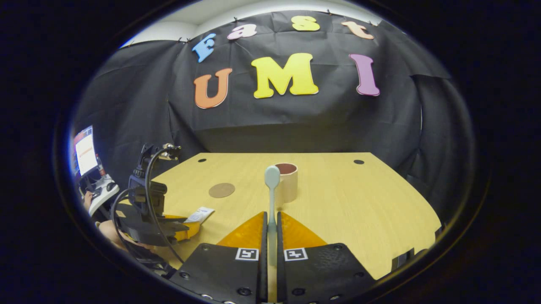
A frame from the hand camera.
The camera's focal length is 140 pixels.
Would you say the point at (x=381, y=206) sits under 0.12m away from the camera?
No.
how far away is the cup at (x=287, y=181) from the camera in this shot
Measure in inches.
It's 12.6in away.
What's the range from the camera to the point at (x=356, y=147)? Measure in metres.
Somewhere near 0.667m.
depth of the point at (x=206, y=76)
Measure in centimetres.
Estimated at 69.9cm.
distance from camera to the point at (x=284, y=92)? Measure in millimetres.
The point at (x=284, y=92) sits about 659mm away.
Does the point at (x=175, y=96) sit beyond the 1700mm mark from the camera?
No.
